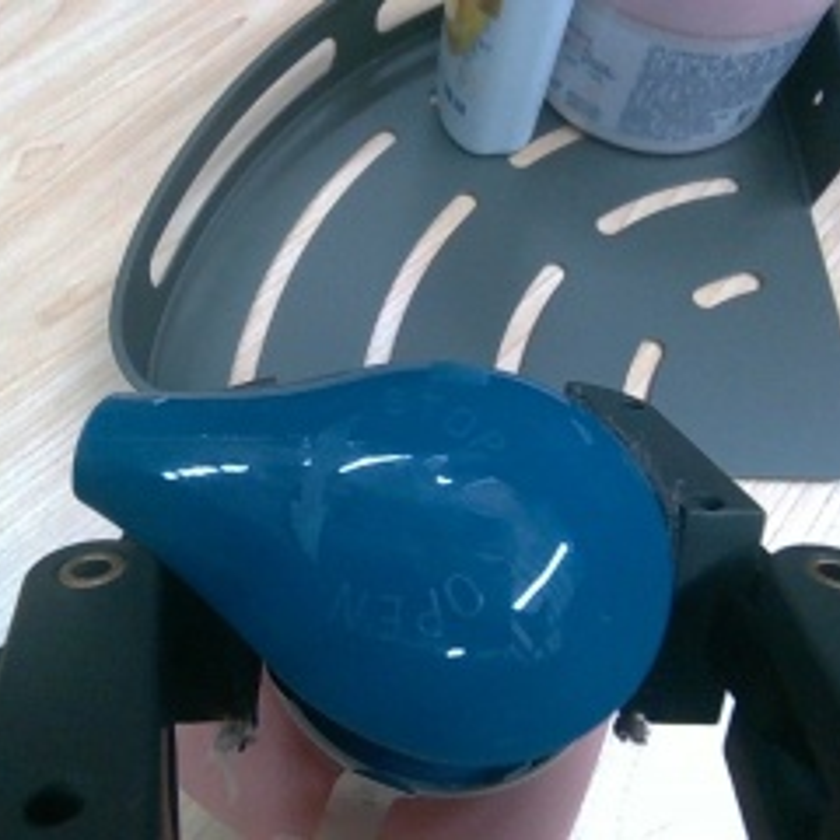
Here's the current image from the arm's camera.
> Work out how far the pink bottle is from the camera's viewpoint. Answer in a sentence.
The camera is 9.3 inches from the pink bottle.
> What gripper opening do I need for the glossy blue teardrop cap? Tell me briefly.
1.8 inches, roughly.
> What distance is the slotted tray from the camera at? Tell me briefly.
Roughly 9.4 inches from the viewpoint.
